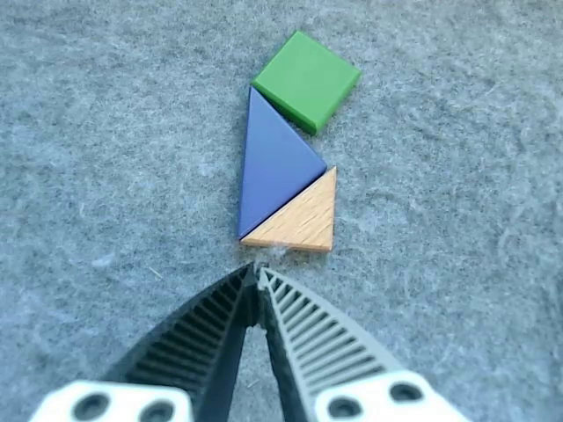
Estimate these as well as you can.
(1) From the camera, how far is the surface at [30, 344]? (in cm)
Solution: Around 14.1 cm.
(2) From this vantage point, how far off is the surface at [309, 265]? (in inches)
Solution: About 6.1 in.
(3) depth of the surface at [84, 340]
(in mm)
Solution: That's 143 mm.
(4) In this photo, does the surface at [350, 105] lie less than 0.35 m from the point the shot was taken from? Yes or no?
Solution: Yes.
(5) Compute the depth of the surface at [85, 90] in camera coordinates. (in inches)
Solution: 6.4 in, roughly.
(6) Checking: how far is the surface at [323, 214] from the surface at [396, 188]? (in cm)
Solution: Estimated: 3.5 cm.
